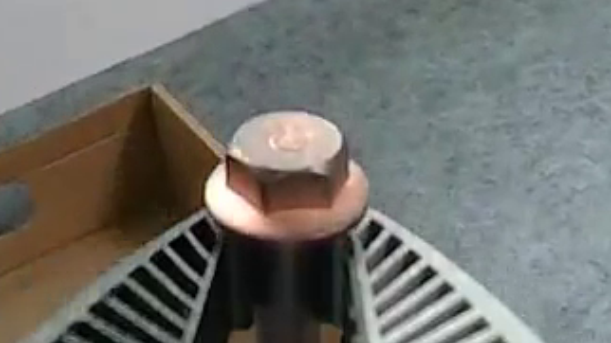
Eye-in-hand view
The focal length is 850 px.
the bolt at pixel (285,160) measured width - 1.7 cm
